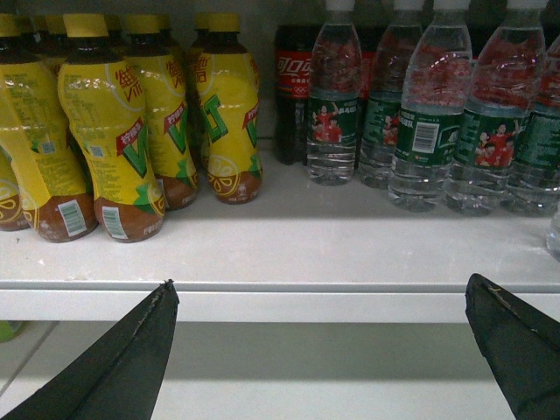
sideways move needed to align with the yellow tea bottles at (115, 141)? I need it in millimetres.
About 157 mm to the left.

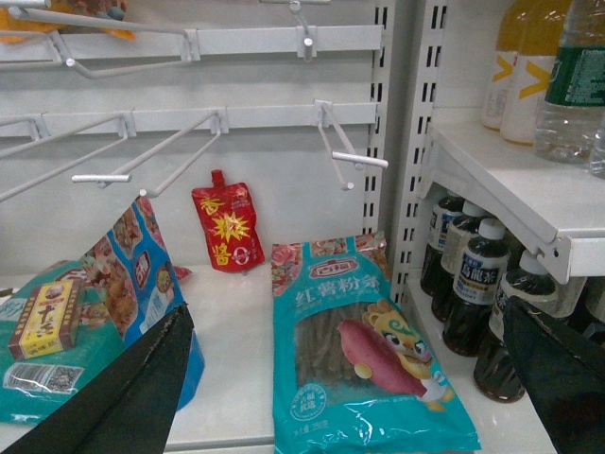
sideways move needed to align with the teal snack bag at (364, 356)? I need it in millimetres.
About 55 mm to the right.

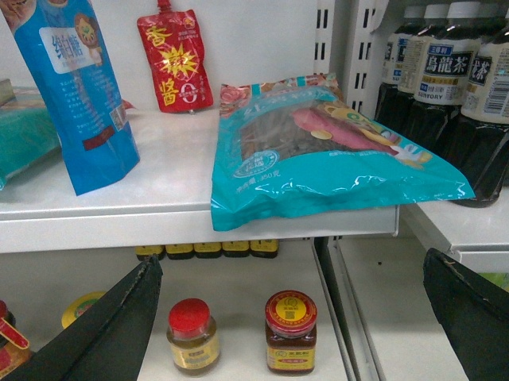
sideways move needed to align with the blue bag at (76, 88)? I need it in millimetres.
About 164 mm to the left.

